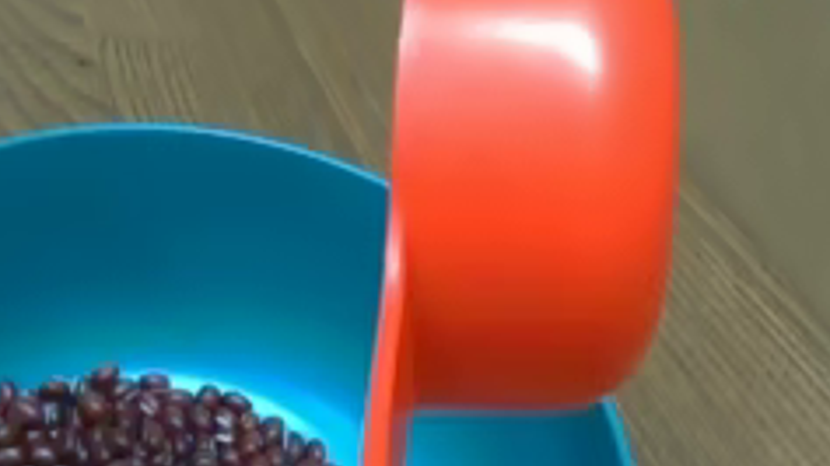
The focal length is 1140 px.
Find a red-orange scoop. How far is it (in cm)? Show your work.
Position in the image: (523, 148)
Edges: (391, 243), (666, 270)
Size in the image = √((666 − 391)² + (270 − 243)²) = 276 px
Real size ≈ 2.9 cm
Depth = focal length × real size ÷ size in the image = 1140 × 2.9 ÷ 276 = 12.0 cm
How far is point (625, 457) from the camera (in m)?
0.23
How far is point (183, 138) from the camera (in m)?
0.27
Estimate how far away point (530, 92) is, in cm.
11.3
